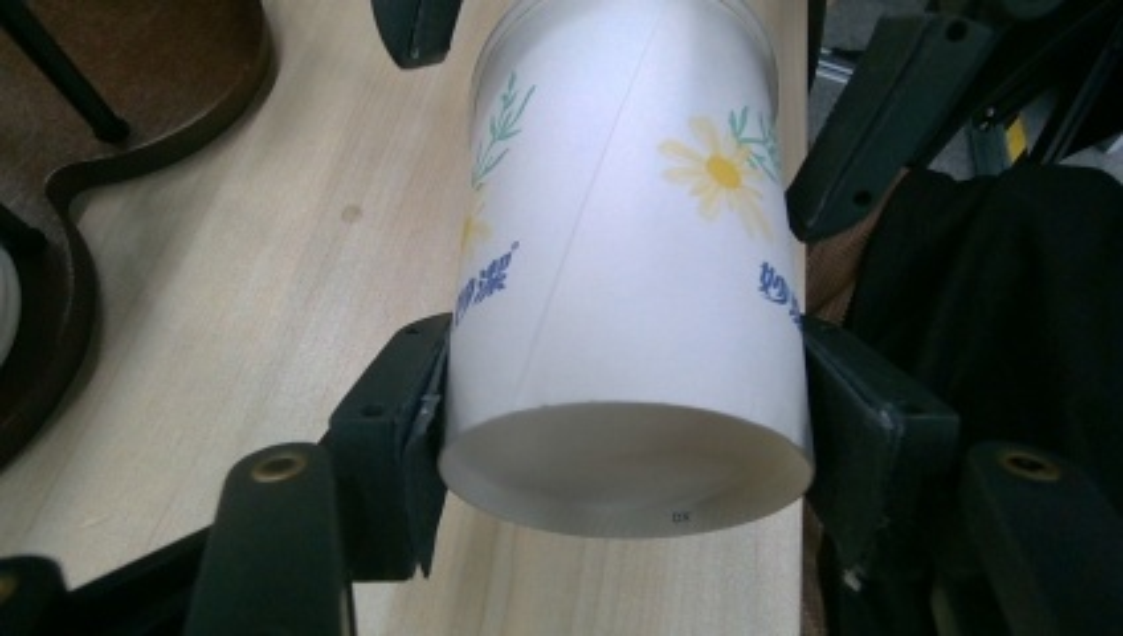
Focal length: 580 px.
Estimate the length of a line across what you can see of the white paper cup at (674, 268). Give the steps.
Real size ≈ 4.4 cm
Endpoints: (462, 268), (793, 268)
Size in the image = 793 − 462 = 331 px
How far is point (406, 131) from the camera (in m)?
0.190
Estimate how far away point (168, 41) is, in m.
0.172
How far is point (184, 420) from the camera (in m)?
0.144
